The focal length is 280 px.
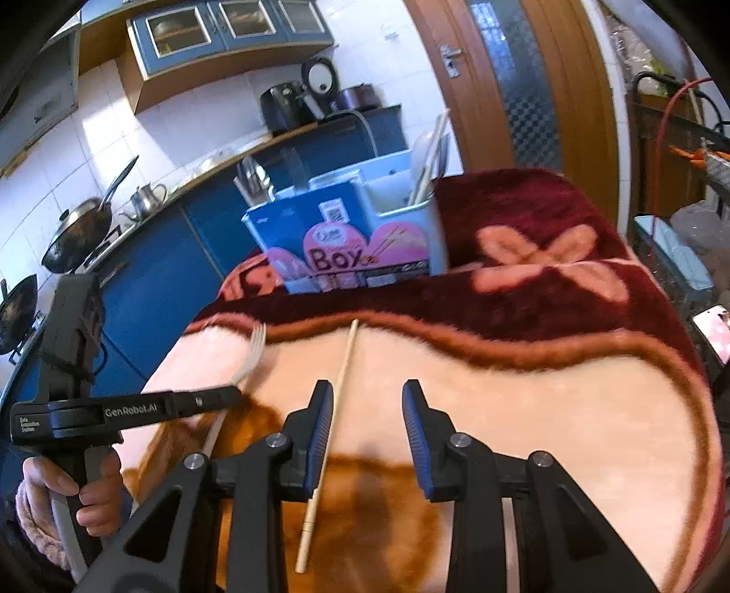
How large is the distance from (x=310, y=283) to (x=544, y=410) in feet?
0.814

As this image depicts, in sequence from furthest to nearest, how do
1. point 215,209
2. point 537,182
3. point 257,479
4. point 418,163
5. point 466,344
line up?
point 215,209 → point 537,182 → point 418,163 → point 466,344 → point 257,479

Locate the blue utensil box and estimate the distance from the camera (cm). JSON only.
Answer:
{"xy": [351, 237], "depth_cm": 23.9}

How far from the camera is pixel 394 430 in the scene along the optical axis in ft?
0.506

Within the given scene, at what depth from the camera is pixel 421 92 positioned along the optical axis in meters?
1.095

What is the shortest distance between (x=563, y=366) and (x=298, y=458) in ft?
0.514

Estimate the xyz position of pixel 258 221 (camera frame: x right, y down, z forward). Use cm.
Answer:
(-10.9, -9.6, 25.7)

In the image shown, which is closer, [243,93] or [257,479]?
[257,479]

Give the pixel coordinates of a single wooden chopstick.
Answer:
(337, 392)

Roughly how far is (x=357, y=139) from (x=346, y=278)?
3.603 feet

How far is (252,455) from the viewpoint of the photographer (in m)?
0.071

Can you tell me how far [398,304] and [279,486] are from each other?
18.9cm

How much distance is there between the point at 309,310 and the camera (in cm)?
27.6

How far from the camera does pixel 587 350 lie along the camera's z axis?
138mm

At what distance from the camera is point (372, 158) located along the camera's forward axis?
1173 mm

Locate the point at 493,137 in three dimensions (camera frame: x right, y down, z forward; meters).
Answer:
(0.633, -0.885, 1.071)

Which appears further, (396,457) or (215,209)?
(215,209)

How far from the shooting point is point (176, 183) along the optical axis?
0.931 metres

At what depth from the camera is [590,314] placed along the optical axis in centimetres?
15.6
